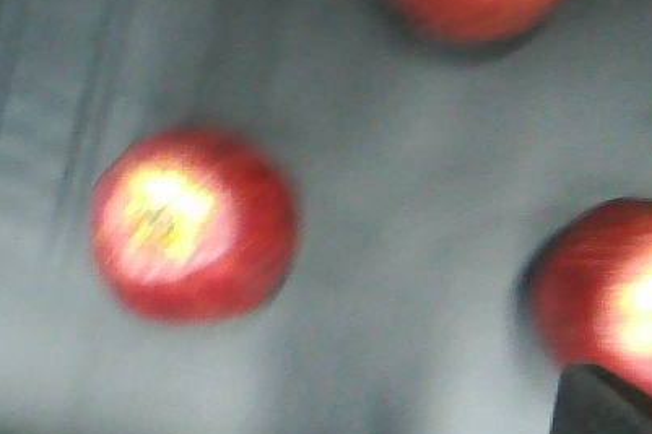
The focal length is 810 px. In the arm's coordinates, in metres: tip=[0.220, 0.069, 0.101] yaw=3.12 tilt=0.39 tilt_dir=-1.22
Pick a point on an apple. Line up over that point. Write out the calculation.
Apple: pixel (195, 223)
Going straight down, the gripper lands at: (324, 299)
Gap right in the picture ~ -0.037 m
Gap up in the picture ~ 0.030 m
Picture right, in the arm's axes = (cos(yaw), sin(yaw)) = (cos(3.12), sin(3.12)) = (-1.000, 0.022)
Picture up, in the arm's axes = (-sin(yaw), cos(yaw)) = (-0.022, -1.000)
Move = gap right * picture right + gap up * picture up = -0.037 * (-1.000, 0.022) + 0.030 * (-0.022, -1.000) = (0.036, -0.031) m
Goal = tip + move = (0.220, 0.069) + (0.036, -0.031) = (0.256, 0.038) m
Distance to move = sqrt(0.036**2 + (-0.031)**2) = 0.048 m
Already lined up (within 0.02 m)? 0.048 >= 0.02, so no
